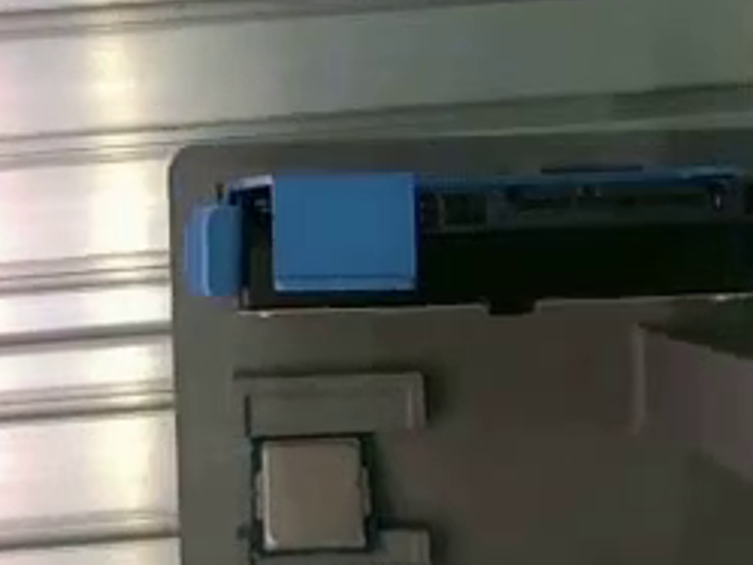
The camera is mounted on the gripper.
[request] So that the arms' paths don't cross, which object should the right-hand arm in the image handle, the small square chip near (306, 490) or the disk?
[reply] the disk
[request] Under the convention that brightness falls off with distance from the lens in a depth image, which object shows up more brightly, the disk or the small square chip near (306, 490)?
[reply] the disk
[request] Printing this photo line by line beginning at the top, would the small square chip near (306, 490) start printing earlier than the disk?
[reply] no
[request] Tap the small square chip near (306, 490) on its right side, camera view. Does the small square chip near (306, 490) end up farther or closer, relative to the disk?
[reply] farther
